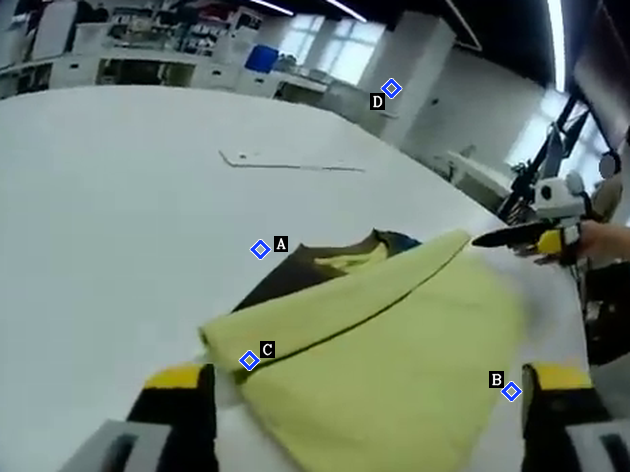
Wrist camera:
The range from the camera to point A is 262 mm.
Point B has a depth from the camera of 191 mm.
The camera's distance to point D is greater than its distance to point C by 3897 mm.
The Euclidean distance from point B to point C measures 237 mm.
